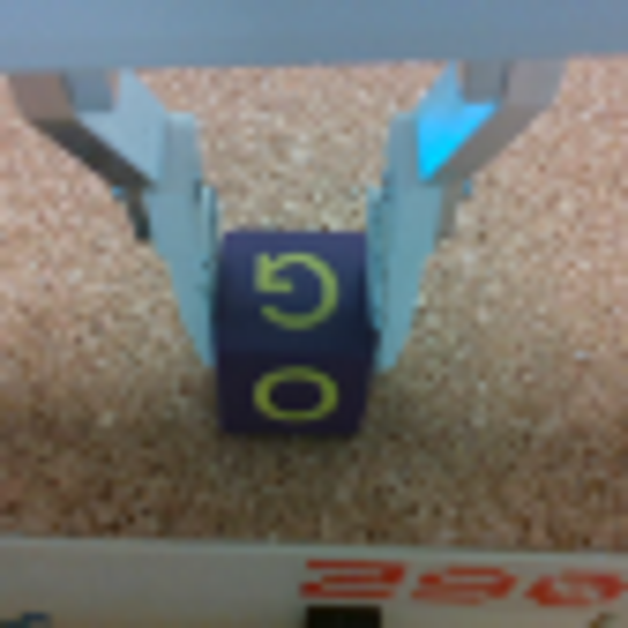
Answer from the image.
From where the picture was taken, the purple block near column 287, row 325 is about 17.5 centimeters away.
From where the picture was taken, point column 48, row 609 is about 21.8 centimeters away.
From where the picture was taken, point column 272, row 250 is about 18.6 centimeters away.
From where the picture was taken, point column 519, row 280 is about 22.8 centimeters away.
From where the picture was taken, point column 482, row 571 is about 18.9 centimeters away.
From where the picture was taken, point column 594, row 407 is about 20.4 centimeters away.
